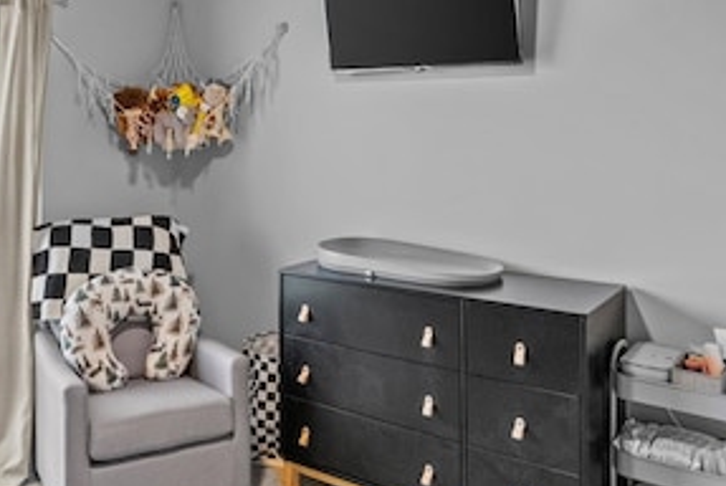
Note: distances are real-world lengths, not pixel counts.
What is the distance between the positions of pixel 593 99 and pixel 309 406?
1.53 meters

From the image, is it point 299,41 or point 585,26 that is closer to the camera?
point 585,26

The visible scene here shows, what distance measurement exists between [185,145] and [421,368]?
1594mm

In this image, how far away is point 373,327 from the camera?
106 inches

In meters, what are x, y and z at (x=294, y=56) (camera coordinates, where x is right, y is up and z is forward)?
(-0.31, 0.85, 3.27)

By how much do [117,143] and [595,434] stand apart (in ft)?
7.82

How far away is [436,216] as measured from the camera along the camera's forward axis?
300 centimetres

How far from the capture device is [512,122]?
275 centimetres

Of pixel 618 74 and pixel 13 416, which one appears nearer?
pixel 618 74

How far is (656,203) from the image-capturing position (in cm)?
251

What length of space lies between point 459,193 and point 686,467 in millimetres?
1182

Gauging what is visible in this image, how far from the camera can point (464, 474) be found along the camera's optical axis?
2.57 meters

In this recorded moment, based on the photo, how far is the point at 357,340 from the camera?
2.73m

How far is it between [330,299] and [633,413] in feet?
3.60

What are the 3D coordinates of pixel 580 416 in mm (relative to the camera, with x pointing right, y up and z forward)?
(644, -496, 2325)

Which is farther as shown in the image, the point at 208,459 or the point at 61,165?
the point at 61,165

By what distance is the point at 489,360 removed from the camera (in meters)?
2.46

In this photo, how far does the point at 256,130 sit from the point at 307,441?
1.40 meters

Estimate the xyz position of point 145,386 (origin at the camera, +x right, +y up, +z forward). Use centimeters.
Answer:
(-81, -51, 283)

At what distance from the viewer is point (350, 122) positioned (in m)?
3.16

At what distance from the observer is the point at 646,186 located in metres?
2.52
